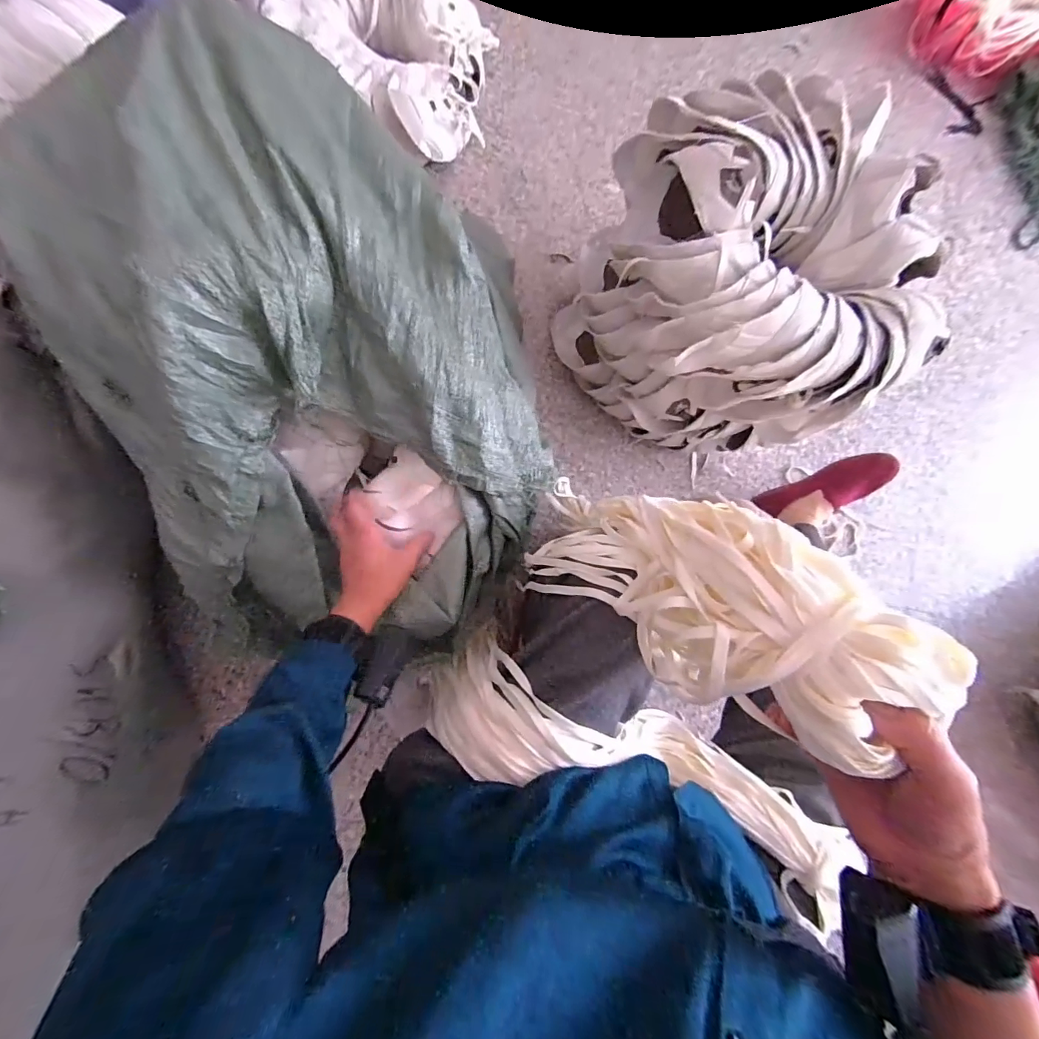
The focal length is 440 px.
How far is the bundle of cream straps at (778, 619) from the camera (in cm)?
35.3
